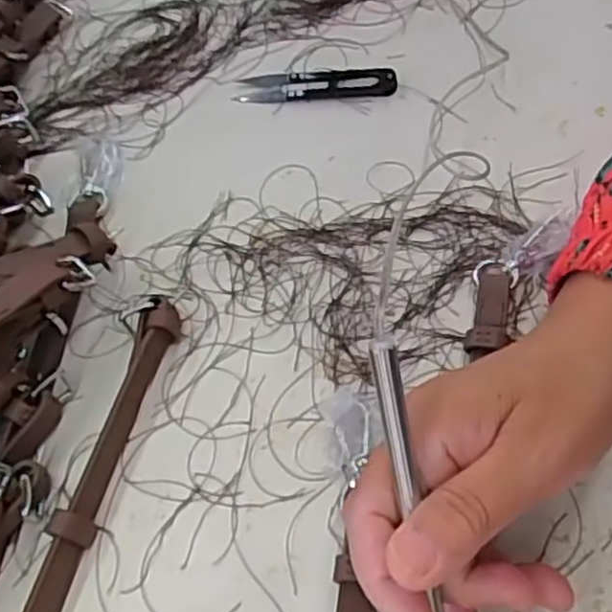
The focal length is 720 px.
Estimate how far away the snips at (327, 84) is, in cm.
46.1
